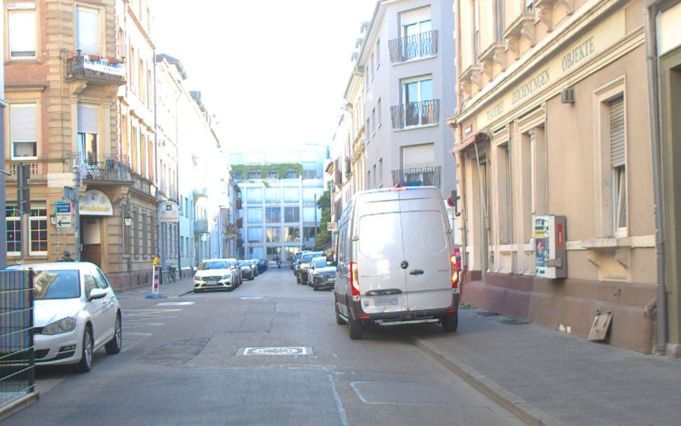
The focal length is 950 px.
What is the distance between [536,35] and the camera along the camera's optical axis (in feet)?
60.3

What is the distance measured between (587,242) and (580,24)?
3241mm

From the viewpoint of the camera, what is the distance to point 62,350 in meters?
12.1

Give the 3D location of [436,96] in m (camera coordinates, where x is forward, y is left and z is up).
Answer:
(39.41, -3.89, 4.52)

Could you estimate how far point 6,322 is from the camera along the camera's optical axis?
10.2 metres

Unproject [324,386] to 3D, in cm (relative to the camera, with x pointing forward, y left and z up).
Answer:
(1106, 18, -194)

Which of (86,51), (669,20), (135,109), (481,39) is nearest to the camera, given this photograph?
(669,20)

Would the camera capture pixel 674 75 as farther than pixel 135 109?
No

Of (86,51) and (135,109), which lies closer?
(86,51)

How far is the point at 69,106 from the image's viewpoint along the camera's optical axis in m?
38.6

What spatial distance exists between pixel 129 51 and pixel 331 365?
3367cm

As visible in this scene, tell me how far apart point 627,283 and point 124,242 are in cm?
3045

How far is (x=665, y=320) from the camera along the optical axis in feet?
39.3

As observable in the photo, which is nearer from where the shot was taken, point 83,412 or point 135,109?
point 83,412

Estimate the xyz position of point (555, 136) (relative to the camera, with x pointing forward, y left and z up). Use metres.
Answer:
(17.15, -3.81, 1.28)

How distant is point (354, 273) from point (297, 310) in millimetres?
8829

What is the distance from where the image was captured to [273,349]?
612 inches

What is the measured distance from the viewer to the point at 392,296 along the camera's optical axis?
16976 millimetres

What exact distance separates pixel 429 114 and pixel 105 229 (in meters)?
15.5

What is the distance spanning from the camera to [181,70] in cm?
6741

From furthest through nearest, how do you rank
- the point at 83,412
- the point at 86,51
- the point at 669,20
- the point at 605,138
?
the point at 86,51, the point at 605,138, the point at 669,20, the point at 83,412

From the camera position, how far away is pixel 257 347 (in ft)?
51.8

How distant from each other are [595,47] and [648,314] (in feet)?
14.3
